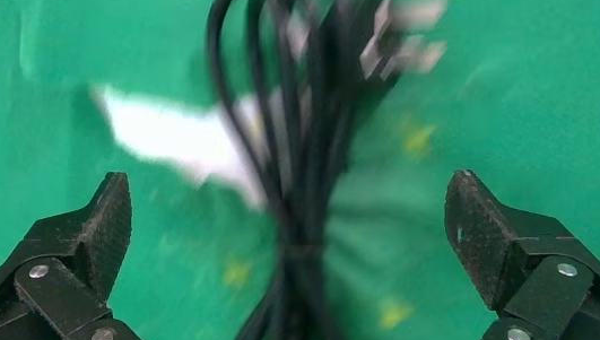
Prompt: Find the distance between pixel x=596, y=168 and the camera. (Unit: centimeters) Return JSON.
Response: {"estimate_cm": 21.6}

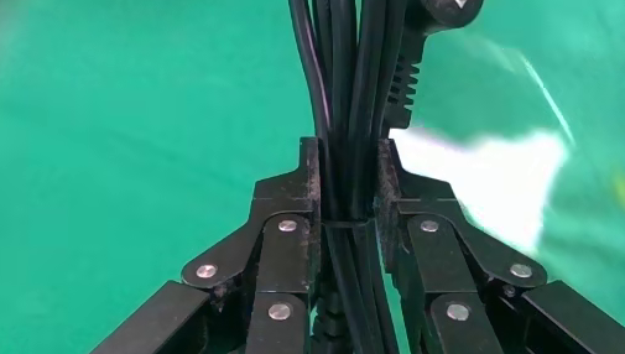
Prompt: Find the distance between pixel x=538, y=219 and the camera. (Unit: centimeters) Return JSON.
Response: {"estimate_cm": 29.7}

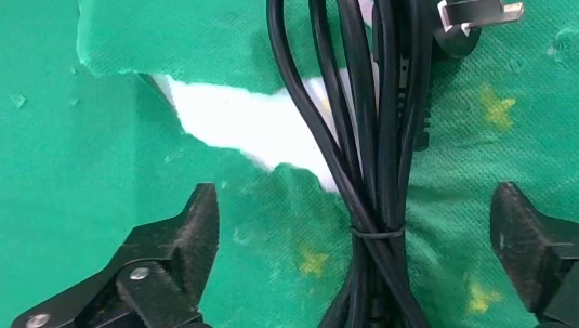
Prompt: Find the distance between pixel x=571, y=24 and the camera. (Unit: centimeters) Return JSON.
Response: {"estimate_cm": 16.8}

